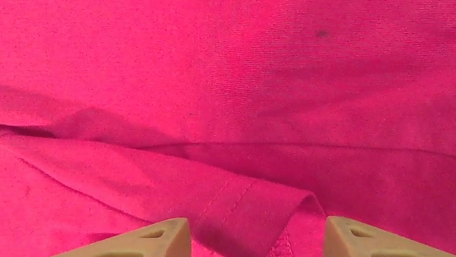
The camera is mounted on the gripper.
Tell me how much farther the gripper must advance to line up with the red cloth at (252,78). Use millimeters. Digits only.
36
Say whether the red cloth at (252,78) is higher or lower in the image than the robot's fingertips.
higher
